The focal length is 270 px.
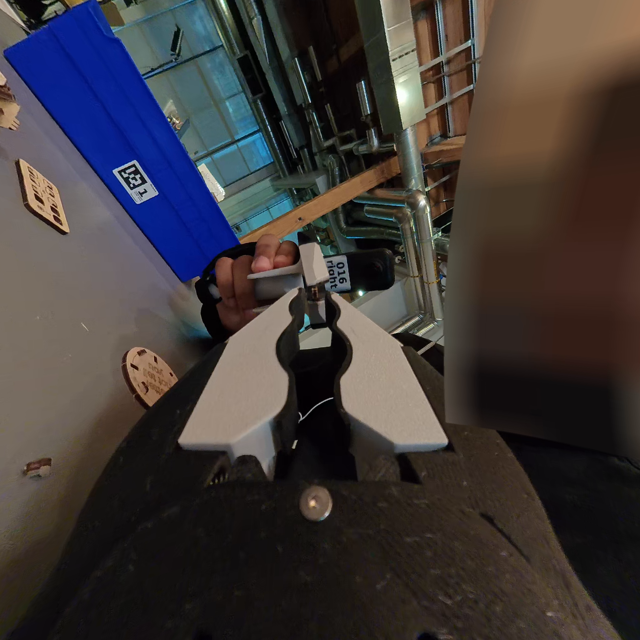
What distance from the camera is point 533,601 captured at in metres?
0.04

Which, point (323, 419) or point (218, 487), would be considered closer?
point (218, 487)

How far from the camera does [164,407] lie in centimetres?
7.2

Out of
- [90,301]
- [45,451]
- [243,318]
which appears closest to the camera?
[45,451]

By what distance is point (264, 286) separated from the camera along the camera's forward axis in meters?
0.24

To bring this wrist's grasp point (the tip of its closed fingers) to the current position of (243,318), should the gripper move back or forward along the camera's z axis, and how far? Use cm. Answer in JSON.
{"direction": "forward", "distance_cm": 11.5}

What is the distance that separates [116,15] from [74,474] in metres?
4.59

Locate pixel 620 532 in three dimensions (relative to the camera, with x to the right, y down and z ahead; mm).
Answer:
(215, 152, 192)

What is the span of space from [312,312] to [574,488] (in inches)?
10.14

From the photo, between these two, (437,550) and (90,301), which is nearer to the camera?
(437,550)

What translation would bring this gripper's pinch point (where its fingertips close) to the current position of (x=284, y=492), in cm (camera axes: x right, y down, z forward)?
(-0.7, 4.8, -10.1)

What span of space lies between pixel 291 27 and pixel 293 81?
538 mm

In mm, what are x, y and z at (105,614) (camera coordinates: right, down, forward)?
(-31, 42, 38)

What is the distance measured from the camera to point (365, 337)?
9.9cm

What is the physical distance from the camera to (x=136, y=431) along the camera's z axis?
0.07 meters

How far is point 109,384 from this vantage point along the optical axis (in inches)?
5.44

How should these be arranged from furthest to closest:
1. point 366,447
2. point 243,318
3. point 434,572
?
point 243,318 → point 366,447 → point 434,572

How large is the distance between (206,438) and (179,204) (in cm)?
37.2

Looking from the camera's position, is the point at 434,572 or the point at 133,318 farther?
the point at 133,318

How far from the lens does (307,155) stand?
472.4cm

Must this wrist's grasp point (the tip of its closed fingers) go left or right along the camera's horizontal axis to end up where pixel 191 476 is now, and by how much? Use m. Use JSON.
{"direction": "left", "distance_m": 0.028}

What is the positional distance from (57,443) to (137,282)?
7.33 inches

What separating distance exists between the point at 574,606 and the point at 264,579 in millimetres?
48

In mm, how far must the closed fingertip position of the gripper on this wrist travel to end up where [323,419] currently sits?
223

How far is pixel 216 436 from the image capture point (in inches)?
2.57

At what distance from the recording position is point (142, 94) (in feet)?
0.96

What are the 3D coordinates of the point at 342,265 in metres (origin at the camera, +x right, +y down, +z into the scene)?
(0.026, -0.062, 0.301)
